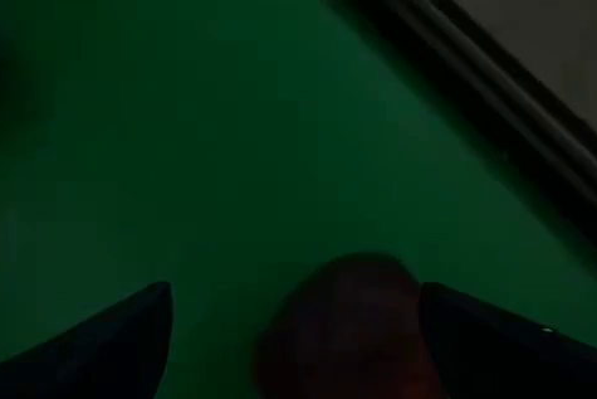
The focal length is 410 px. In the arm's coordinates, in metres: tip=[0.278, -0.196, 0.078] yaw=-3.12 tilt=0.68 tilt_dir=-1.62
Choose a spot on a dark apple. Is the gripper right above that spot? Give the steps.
Dark apple: pixel (351, 346)
Where the gripper would land: (281, 317)
Error right in the image ≈ 0.023 m
Error up in the image ≈ -0.010 m
Image right, in the arm's axes = (cos(yaw), sin(yaw)) = (cos(-3.12), sin(-3.12)) = (-1.000, -0.022)
Image up, in the arm's axes = (-sin(yaw), cos(yaw)) = (0.022, -1.000)
Move = error right × image right + error up × image up = 0.023 × (-1.000, -0.022) + (-0.010) × (0.022, -1.000) = (-0.023, 0.009) m
New position = tip + move = (0.278, -0.196) + (-0.023, 0.009) = (0.255, -0.187) m
Distance to move = √((-0.023)² + 0.009²) = 0.025 m
Lined up (within 0.02 m)? 0.025 ≥ 0.02, so no
